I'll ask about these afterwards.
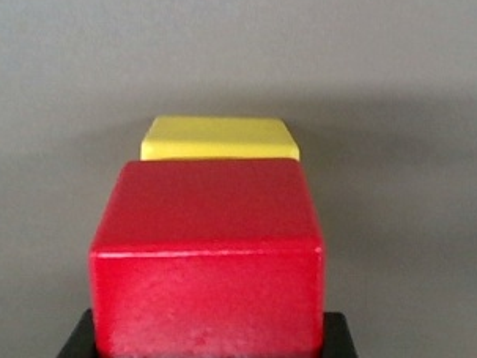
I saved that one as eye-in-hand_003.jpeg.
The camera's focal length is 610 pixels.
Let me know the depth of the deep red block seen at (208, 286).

131 mm

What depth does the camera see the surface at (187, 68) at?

228 mm

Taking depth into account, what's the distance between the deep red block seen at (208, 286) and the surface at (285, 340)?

21 mm

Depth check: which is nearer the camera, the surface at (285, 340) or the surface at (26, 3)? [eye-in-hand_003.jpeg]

the surface at (285, 340)

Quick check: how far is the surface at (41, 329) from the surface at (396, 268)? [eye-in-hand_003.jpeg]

147 mm

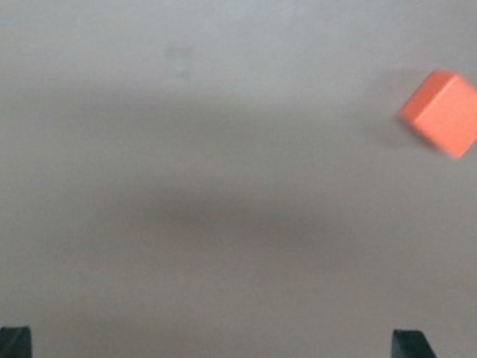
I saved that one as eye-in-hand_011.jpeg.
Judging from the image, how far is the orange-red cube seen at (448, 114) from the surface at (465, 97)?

19 mm

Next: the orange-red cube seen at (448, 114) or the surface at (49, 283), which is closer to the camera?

the orange-red cube seen at (448, 114)

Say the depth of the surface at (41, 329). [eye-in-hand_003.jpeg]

258 mm

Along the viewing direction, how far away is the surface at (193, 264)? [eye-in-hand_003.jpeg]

129 mm

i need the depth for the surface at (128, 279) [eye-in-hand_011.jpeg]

568 mm

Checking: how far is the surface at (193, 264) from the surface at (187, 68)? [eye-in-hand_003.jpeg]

116 mm

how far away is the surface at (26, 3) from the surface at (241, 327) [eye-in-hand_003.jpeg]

150 mm

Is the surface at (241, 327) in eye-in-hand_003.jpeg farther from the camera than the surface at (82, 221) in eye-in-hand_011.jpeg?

no

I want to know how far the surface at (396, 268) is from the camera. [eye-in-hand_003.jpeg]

256 mm

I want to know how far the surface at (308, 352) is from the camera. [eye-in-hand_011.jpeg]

587 mm

